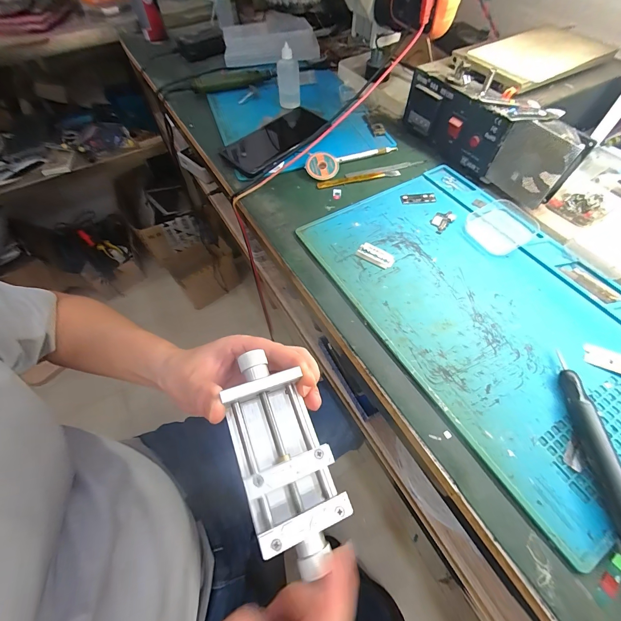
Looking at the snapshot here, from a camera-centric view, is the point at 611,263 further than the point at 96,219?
No

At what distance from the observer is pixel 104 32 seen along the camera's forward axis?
71.0 cm

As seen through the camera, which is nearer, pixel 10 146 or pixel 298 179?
pixel 298 179

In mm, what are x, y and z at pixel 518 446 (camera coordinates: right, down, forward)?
(165, 108, 243)

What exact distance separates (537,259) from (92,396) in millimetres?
1231

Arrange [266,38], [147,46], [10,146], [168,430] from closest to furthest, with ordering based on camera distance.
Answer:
[168,430]
[266,38]
[147,46]
[10,146]

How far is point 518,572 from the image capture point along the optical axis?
206mm

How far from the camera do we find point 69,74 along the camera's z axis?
0.961 meters

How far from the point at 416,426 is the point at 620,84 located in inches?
20.54

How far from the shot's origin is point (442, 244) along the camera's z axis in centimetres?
36.2

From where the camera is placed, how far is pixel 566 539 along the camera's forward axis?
0.687ft

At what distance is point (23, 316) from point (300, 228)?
30.4cm

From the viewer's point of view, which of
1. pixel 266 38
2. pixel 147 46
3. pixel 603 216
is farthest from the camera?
pixel 147 46

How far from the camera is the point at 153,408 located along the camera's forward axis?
3.549 ft

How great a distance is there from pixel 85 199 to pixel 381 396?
151.0cm

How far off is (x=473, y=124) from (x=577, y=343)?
0.939ft

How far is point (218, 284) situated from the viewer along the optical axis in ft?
3.533

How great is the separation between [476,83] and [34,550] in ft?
2.097

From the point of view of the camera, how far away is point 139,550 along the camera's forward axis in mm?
286

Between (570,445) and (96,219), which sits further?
(96,219)

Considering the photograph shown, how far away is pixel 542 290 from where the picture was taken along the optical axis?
0.324m

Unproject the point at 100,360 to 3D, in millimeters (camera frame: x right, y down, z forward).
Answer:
(-222, 53, 324)

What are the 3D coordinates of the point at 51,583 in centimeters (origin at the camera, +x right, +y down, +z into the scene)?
(-19.0, 20.1, 22.5)
